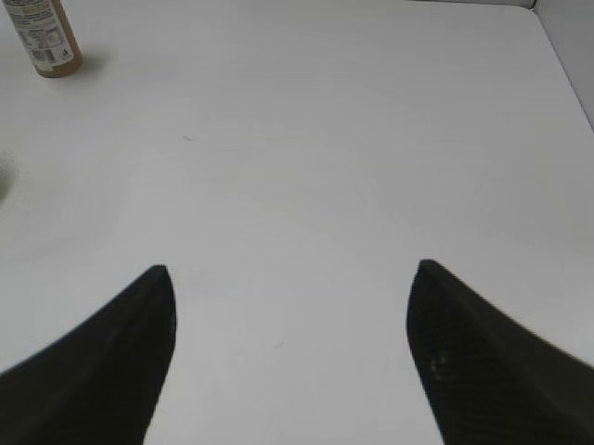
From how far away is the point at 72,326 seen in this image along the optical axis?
321 millimetres

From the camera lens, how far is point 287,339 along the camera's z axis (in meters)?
0.32

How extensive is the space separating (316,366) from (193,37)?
1.340 ft

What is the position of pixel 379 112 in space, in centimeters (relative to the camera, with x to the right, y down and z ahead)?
(8.1, -9.4, 46.0)

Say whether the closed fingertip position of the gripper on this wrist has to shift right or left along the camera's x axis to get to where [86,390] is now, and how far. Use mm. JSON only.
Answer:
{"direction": "left", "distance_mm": 30}

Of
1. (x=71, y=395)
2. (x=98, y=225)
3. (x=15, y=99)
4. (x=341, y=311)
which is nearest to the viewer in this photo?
(x=71, y=395)

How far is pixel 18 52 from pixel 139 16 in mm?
143

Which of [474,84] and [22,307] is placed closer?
[22,307]

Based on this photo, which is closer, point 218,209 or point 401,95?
point 218,209

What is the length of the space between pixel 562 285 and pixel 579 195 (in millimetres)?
97

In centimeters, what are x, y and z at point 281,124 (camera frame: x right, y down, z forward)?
(-1.7, -8.0, 45.0)

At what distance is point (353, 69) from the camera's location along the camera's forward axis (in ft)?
1.65

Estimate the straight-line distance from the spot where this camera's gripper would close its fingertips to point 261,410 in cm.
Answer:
19.9

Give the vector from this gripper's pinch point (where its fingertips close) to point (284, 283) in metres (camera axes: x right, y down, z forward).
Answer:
(-0.010, 0.033, 0.222)

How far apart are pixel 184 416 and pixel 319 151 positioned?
0.25m

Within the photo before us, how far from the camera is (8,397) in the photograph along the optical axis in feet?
0.21

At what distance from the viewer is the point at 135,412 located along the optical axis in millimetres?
92

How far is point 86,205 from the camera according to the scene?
1.274 ft

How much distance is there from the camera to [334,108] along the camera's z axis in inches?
18.25

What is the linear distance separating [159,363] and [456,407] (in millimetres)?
66

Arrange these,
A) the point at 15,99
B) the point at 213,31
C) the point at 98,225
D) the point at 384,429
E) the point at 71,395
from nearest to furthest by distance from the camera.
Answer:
1. the point at 71,395
2. the point at 384,429
3. the point at 98,225
4. the point at 15,99
5. the point at 213,31

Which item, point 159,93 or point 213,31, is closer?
point 159,93

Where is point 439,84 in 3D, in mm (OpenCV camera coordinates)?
(149, -128, 486)

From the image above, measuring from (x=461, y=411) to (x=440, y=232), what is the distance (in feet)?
0.95

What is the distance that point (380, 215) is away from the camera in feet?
1.25

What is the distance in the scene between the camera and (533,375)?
0.07 meters

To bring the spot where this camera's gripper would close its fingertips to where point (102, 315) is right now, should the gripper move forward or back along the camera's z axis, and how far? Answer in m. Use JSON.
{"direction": "back", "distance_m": 0.032}
